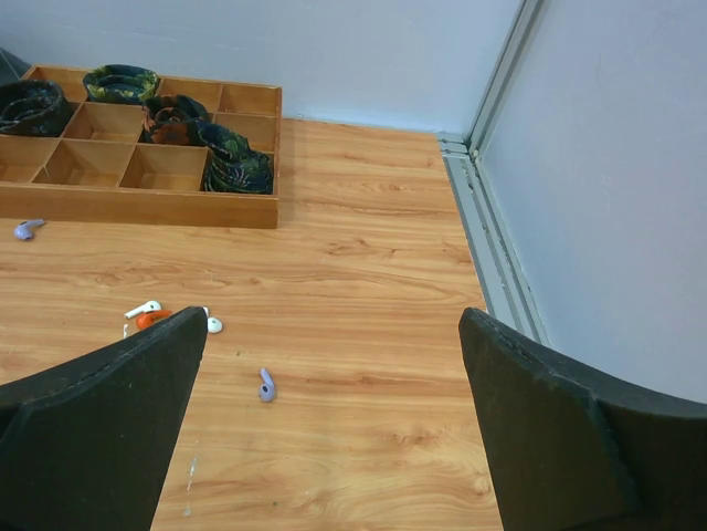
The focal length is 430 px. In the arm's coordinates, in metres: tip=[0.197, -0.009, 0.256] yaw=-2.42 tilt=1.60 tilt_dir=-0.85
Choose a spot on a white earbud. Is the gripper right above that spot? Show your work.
White earbud: at (150, 306)
Going straight down, the gripper lands at: (293, 500)
Offset right in the picture: about -0.154 m
Offset up in the picture: about 0.162 m
Picture right, in the arm's axes = (cos(yaw), sin(yaw)) = (cos(-2.42), sin(-2.42)) = (-0.751, -0.661)
Picture up, in the arm's axes = (-sin(yaw), cos(yaw)) = (0.661, -0.751)
Move = offset right * picture right + offset up * picture up = -0.154 * (-0.751, -0.661) + 0.162 * (0.661, -0.751) = (0.223, -0.020) m
Target = tip + move = (0.197, -0.009) + (0.223, -0.020) = (0.420, -0.029) m
Distance to move = sqrt(0.223^2 + (-0.020)^2) = 0.224 m
Lined up (within 0.02 m)? 0.224 >= 0.02, so no
